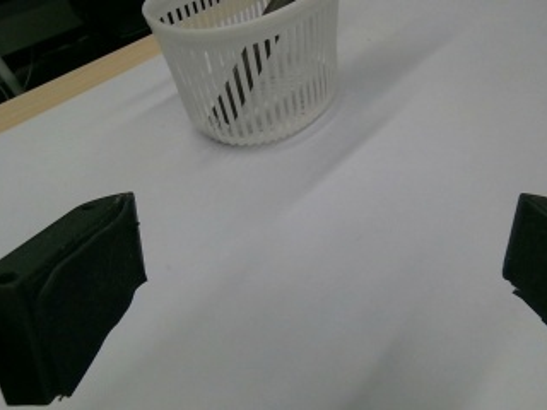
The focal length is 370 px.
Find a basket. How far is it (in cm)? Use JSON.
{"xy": [250, 57], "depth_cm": 21.4}
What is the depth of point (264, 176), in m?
0.256
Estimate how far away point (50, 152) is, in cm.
29.4
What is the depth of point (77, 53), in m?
1.752
